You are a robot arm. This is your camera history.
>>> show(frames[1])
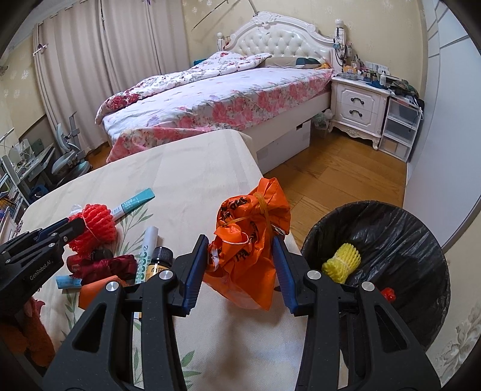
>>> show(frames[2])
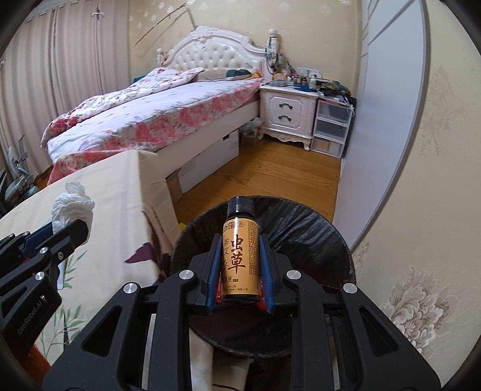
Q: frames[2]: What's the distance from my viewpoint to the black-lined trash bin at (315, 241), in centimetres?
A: Close to 28.6 cm.
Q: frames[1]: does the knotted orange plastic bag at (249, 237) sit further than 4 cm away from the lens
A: Yes.
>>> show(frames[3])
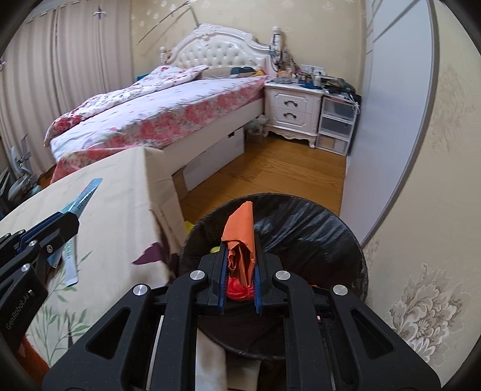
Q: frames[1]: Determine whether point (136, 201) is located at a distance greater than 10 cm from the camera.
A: Yes.
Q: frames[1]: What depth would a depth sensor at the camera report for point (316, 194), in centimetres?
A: 105.2 cm.
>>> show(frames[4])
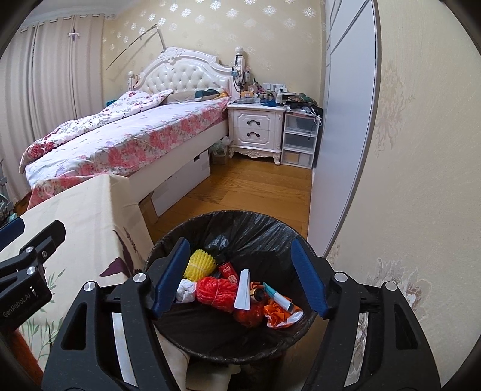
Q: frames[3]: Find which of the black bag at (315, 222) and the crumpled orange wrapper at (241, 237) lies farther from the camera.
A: The black bag is further.
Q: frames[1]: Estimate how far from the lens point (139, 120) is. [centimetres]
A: Its depth is about 58.3 cm.
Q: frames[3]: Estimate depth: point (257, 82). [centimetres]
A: I'd say 138.9 cm.
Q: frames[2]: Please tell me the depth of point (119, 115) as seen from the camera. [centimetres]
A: Close to 75.2 cm.
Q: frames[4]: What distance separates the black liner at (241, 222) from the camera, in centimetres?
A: I'd say 35.1 cm.
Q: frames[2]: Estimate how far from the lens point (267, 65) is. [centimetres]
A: Approximately 160.5 cm.
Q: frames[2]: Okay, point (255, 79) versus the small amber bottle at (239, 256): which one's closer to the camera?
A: The small amber bottle at (239, 256) sits closer.
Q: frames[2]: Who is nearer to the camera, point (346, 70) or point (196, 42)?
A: Point (346, 70) is nearer the lens.
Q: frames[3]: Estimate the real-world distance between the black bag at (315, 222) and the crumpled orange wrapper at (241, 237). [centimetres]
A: ~23.4 cm
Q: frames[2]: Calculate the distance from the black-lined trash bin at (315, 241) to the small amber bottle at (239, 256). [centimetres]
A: Roughly 22.8 cm.
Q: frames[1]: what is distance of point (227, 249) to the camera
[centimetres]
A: Estimated at 9.9 cm.
